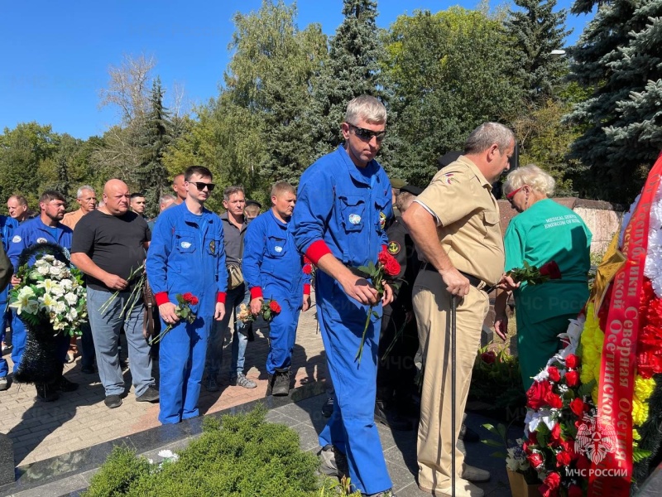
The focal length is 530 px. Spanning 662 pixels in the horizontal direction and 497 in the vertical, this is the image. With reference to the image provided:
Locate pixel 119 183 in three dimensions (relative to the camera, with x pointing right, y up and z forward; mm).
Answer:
(-2323, 714, 5773)

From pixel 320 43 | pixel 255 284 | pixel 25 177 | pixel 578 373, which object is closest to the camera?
pixel 578 373

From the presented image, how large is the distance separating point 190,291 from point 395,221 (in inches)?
75.9

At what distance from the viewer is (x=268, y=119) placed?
33.4 meters

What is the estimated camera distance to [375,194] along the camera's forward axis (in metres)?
3.25

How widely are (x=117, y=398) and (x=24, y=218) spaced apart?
191 inches

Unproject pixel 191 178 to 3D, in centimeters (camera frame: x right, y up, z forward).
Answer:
(-126, 63, 474)

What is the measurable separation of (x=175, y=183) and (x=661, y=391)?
639cm

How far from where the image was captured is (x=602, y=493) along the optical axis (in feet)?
7.56

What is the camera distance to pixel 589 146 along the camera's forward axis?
1466 cm

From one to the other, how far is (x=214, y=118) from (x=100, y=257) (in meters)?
34.6

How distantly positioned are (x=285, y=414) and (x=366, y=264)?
2033 millimetres

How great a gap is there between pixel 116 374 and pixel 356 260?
13.2 feet

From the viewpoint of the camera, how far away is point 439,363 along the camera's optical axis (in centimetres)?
311

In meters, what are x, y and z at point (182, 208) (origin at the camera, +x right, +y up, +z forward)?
(-1.35, 0.36, 4.77)

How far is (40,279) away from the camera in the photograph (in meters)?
5.68

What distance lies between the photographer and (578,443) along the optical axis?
245 cm

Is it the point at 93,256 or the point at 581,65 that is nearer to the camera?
the point at 93,256

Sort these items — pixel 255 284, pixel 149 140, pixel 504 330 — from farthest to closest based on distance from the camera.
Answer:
1. pixel 149 140
2. pixel 255 284
3. pixel 504 330

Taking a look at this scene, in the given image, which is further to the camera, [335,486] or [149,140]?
[149,140]

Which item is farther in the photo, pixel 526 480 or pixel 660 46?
pixel 660 46

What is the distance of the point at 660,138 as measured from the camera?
1203cm

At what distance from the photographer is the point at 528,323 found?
358cm
